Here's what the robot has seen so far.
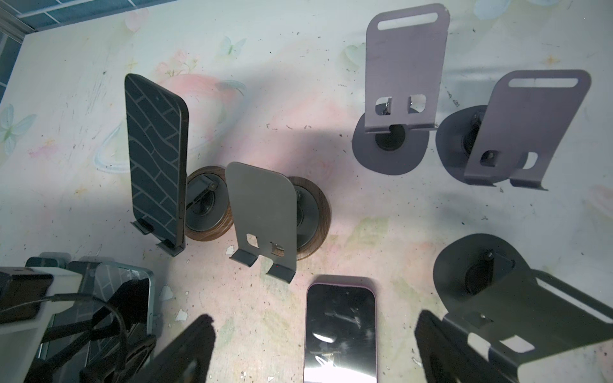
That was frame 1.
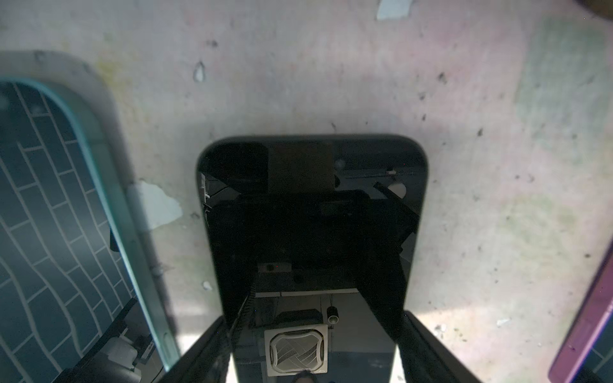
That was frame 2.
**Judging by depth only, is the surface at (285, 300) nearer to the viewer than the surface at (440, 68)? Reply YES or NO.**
NO

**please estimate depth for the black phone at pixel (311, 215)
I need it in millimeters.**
~81 mm

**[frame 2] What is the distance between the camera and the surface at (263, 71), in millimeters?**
~65 mm

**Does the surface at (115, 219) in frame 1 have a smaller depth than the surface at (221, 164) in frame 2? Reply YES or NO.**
NO

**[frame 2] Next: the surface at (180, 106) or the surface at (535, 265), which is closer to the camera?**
the surface at (180, 106)

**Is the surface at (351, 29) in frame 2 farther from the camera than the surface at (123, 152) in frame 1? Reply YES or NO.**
NO

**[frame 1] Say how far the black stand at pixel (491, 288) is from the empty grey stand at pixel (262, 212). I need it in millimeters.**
~177 mm

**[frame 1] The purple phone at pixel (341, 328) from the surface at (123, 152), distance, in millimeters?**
~402 mm

